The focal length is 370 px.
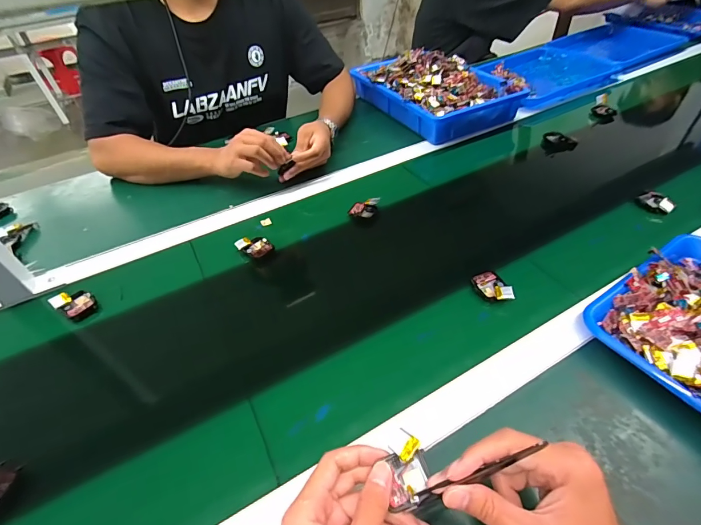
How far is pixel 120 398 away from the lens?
0.69m

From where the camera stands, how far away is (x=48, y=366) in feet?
1.81

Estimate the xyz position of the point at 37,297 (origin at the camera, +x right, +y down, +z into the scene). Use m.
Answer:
(-0.445, 0.050, 0.523)

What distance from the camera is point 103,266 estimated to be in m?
0.57

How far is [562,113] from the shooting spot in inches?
33.57

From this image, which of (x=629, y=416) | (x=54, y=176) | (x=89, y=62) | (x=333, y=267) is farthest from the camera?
(x=54, y=176)

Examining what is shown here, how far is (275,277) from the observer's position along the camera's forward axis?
1026 mm

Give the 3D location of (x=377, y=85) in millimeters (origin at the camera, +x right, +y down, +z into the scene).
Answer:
(60, -400, 835)

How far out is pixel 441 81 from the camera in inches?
33.15

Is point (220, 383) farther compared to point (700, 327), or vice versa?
point (220, 383)

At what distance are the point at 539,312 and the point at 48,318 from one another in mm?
674

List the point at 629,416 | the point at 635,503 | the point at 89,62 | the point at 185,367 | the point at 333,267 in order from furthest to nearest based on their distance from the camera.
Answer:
the point at 333,267 > the point at 185,367 > the point at 89,62 > the point at 629,416 > the point at 635,503

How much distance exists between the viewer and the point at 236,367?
35.10 inches

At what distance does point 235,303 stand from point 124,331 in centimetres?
25.2

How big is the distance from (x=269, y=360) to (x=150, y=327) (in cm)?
29.7

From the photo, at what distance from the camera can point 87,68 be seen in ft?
2.22

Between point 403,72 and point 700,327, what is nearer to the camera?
point 700,327

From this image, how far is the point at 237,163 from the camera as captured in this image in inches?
24.31

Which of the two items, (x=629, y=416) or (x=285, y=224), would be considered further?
(x=285, y=224)

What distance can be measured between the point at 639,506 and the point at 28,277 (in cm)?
75.0

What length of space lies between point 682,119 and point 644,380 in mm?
1470

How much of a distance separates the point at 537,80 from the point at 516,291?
2.568 feet

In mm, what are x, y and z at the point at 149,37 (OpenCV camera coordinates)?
(-373, -417, 682)
